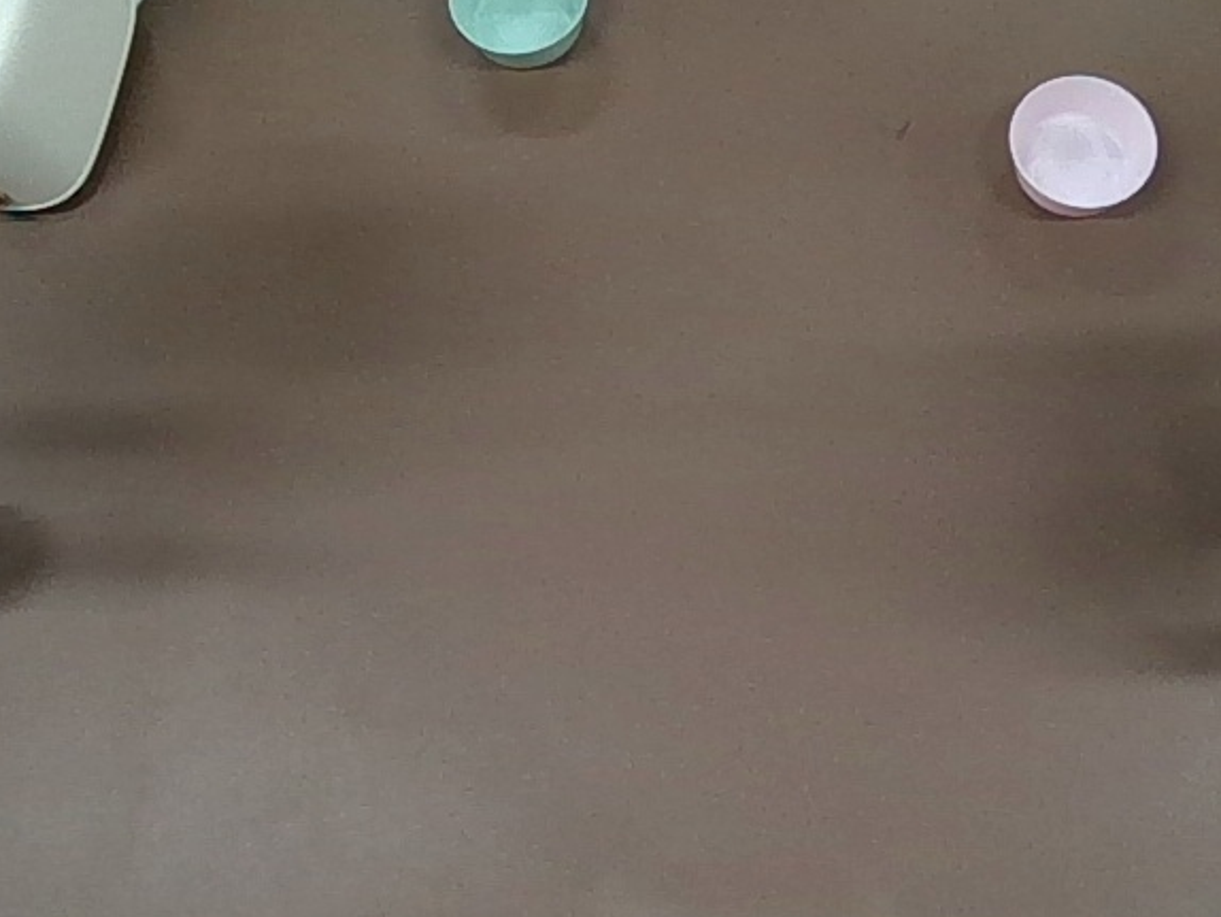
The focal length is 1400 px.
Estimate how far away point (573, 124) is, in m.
1.21
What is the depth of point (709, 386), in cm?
112.4
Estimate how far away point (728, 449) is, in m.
1.10
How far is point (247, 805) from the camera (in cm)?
101.5
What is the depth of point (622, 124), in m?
1.21
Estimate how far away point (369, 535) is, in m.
1.09
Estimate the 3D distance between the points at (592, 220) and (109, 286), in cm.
40.6
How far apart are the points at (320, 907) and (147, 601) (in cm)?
26.5
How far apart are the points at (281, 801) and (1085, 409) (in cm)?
67.1
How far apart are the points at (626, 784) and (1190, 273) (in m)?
0.60
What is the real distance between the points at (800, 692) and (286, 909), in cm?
39.5
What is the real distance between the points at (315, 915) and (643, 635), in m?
0.30
